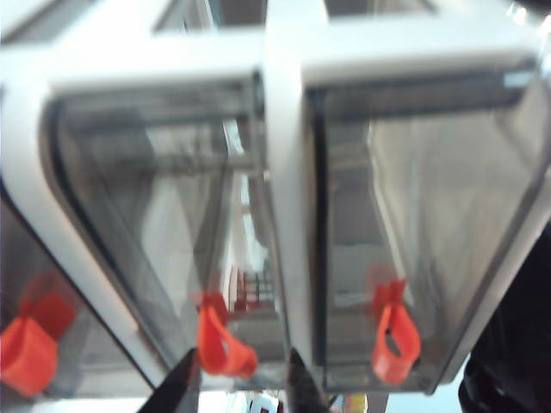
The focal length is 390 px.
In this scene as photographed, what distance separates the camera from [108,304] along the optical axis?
4.00 inches

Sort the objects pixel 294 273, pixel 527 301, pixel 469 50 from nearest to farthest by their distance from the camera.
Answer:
pixel 469 50
pixel 294 273
pixel 527 301

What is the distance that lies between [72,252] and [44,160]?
0.076ft

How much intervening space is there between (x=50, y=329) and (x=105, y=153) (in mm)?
60

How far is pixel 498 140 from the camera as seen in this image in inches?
3.47

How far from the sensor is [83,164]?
8.4 cm

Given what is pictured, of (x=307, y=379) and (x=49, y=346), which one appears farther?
(x=49, y=346)

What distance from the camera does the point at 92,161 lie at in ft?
0.286

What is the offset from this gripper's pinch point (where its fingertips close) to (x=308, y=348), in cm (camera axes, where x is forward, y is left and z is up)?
(3.0, -1.7, -0.7)

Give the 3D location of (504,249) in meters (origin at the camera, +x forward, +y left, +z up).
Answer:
(0.098, -0.055, -0.011)

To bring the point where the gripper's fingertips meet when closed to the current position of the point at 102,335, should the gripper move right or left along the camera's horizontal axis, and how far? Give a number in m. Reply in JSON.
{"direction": "left", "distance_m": 0.045}

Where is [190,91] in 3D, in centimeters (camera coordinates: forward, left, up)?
(7.7, 1.8, 2.3)

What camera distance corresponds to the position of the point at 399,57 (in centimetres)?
7.3

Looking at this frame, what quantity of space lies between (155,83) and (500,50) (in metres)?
0.066

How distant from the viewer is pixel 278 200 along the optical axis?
0.083m

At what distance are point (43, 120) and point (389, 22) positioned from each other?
2.77 inches

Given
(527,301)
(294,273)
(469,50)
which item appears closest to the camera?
(469,50)

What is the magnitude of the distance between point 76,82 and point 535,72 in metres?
0.087

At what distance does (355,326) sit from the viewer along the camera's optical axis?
0.407ft

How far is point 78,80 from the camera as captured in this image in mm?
76

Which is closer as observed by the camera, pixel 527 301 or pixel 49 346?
pixel 49 346

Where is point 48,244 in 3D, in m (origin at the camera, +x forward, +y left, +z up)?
(0.085, 0.051, -0.008)

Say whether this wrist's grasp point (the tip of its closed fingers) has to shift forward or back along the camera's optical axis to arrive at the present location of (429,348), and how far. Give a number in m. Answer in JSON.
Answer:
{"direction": "forward", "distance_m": 0.039}

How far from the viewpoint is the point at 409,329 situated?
105 mm

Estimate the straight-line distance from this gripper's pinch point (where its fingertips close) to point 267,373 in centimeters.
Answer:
4.6

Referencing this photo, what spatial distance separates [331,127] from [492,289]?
6.7 centimetres

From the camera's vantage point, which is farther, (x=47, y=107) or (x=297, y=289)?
(x=297, y=289)
